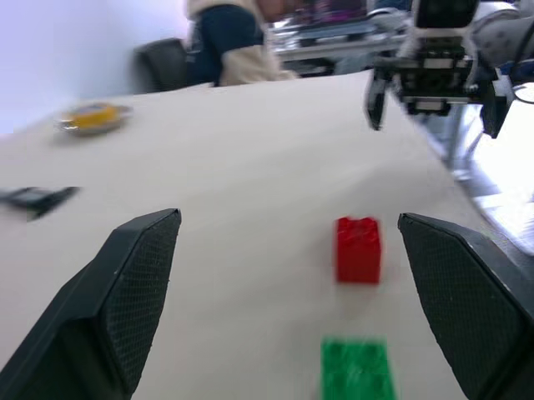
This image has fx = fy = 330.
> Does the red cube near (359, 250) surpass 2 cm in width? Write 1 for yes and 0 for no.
1
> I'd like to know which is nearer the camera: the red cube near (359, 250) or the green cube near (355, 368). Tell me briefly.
The green cube.
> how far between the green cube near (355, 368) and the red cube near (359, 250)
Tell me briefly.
Approximately 8.9 cm.
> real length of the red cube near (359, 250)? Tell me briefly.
Somewhere around 4.5 cm.
